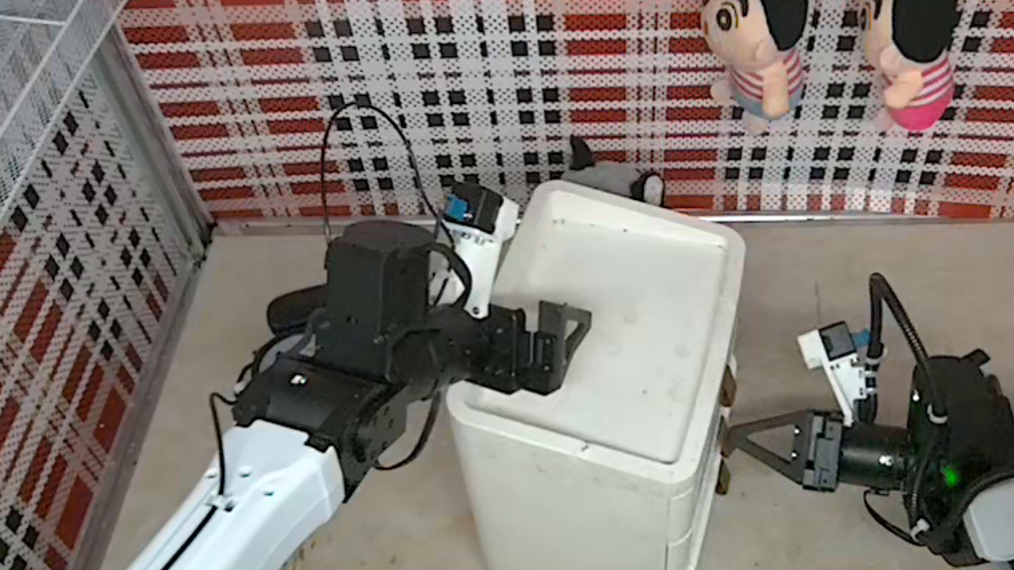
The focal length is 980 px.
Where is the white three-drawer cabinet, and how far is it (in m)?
(601, 486), 0.733 m
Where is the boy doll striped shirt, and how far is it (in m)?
(755, 7), 0.927 m
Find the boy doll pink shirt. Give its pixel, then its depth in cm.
(913, 10), 94.9 cm
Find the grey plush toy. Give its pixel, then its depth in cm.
(643, 183), 97.4 cm
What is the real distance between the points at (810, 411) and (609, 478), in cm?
22.4
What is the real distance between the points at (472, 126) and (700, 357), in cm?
52.4
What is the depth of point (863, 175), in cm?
126.3
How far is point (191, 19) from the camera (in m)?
1.05
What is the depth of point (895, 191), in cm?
126.8
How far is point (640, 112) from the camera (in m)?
1.18
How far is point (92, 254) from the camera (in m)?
1.06
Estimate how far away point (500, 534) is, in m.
0.87
